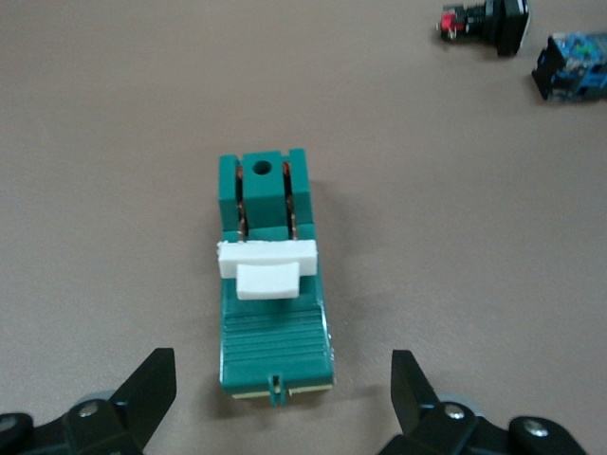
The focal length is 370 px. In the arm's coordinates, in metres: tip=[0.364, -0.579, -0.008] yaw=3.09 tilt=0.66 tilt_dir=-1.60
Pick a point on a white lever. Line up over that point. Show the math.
White lever: at (267, 266)
Going straight down, the gripper lands at: (283, 370)
Offset right in the picture: about -0.002 m
Offset up in the picture: about 0.027 m
Picture right, in the arm's axes = (cos(yaw), sin(yaw)) = (cos(3.09), sin(3.09)) = (-0.999, 0.052)
Picture up, in the arm's axes = (-sin(yaw), cos(yaw)) = (-0.052, -0.999)
Move = offset right * picture right + offset up * picture up = -0.002 * (-0.999, 0.052) + 0.027 * (-0.052, -0.999) = (0.001, -0.027) m
Goal = tip + move = (0.364, -0.579) + (0.001, -0.027) = (0.365, -0.606) m
Distance to move = sqrt(0.001^2 + (-0.027)^2) = 0.027 m
Lined up to begin with (within 0.02 m)? 0.027 >= 0.02, so no
